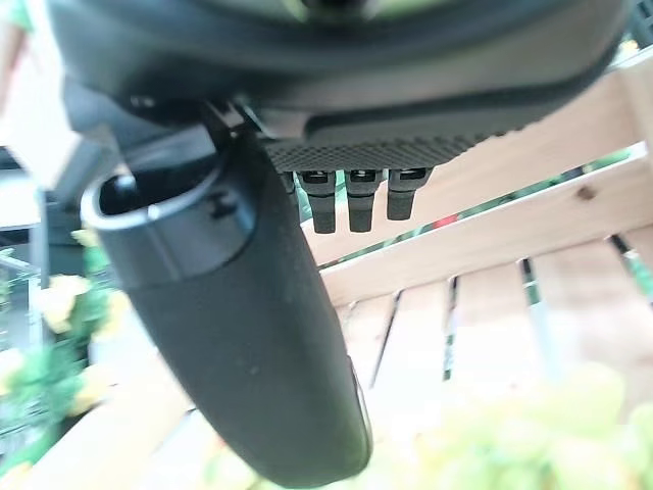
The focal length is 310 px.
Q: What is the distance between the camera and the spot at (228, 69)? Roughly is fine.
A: around 43 millimeters
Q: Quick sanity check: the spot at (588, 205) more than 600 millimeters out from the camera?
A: no
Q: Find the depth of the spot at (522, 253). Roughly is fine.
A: around 284 millimeters
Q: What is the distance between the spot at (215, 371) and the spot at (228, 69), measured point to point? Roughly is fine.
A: around 53 millimeters
